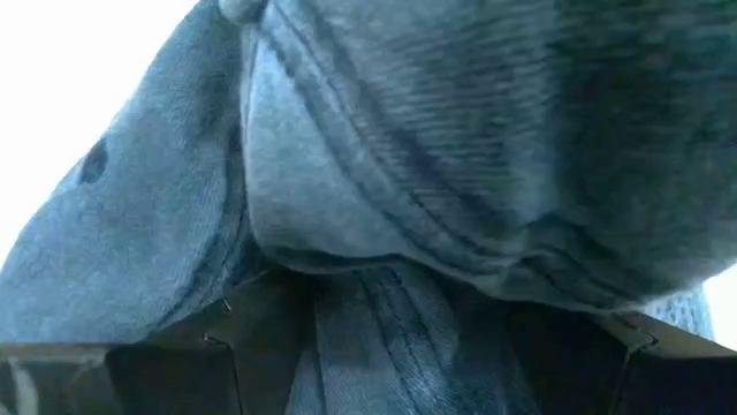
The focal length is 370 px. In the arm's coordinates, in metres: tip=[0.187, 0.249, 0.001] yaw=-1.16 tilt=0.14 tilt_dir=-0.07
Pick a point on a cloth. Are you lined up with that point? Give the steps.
Cloth: pixel (386, 311)
Where the gripper would land: (406, 276)
Offset right in the picture ≈ -0.007 m
Offset up in the picture ≈ -0.001 m
Picture right, in the arm's axes = (cos(yaw), sin(yaw)) = (cos(-1.16), sin(-1.16)) = (0.399, -0.917)
Picture up, in the arm's axes = (-sin(yaw), cos(yaw)) = (0.917, 0.399)
Move = offset right × picture right + offset up × picture up = -0.007 × (0.399, -0.917) + (-0.001) × (0.917, 0.399) = (-0.004, 0.006) m
New position = tip + move = (0.187, 0.249) + (-0.004, 0.006) = (0.183, 0.255) m
Distance to move = √((-0.004)² + 0.006²) = 0.007 m
Lined up (within 0.02 m)? 0.007 < 0.02, so yes
